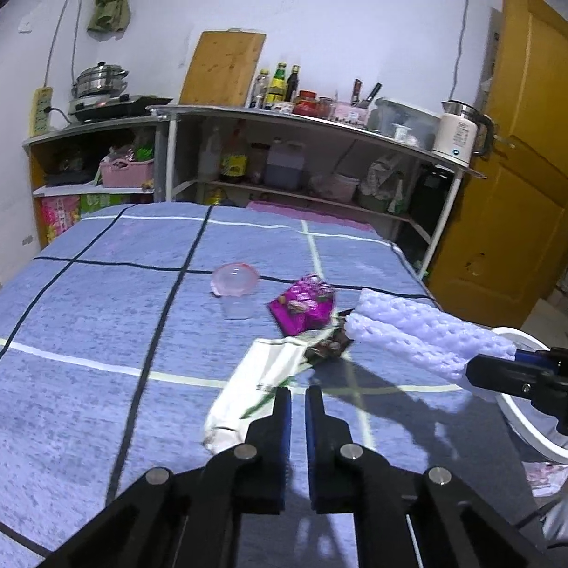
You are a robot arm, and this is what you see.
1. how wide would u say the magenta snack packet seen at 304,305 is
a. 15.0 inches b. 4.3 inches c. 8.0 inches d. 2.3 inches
d
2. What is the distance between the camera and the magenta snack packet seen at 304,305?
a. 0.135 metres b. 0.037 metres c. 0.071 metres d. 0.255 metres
d
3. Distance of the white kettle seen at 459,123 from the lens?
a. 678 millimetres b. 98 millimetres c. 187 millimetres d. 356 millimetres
a
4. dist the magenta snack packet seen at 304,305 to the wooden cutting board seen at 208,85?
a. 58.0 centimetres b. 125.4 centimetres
b
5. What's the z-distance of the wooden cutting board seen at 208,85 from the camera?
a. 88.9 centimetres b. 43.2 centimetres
a
